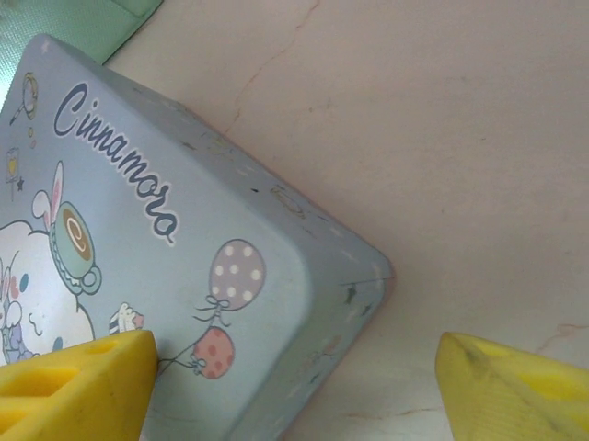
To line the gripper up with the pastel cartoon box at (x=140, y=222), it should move 46 mm left and 24 mm up.
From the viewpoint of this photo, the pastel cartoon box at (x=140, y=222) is 106 mm away.
